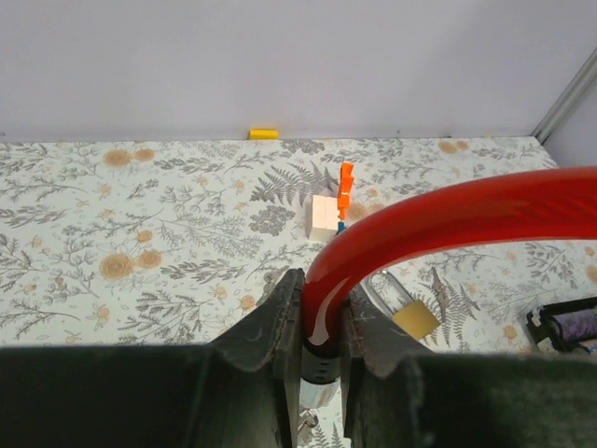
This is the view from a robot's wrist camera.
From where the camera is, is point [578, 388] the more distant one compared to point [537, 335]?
no
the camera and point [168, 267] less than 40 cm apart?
no
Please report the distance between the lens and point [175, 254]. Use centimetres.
55.6
